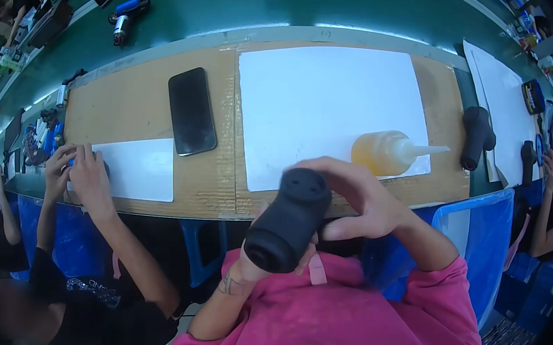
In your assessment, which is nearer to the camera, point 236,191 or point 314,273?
point 236,191

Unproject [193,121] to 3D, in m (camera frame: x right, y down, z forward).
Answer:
(-0.132, -0.081, 0.312)

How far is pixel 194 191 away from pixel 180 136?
0.092 meters

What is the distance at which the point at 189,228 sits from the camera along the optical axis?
60.3 centimetres

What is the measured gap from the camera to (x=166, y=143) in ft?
1.047

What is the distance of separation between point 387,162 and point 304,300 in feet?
0.899

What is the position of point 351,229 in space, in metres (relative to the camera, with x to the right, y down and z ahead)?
(0.070, 0.052, 0.182)

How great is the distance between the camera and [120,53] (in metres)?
0.348

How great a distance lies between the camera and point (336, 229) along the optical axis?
0.179 meters

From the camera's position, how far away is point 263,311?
30.6cm

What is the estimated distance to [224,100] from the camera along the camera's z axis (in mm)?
319

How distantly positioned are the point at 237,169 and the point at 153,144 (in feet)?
0.519

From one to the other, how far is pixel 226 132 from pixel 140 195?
0.192m

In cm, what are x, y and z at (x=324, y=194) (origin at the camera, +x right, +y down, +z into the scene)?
(4.2, 1.9, 18.1)

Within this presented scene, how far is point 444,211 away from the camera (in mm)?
314

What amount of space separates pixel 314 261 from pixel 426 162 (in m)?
0.284

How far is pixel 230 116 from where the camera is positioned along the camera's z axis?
0.320 m

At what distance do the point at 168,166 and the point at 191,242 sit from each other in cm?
37.1

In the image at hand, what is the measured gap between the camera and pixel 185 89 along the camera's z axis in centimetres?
31.0
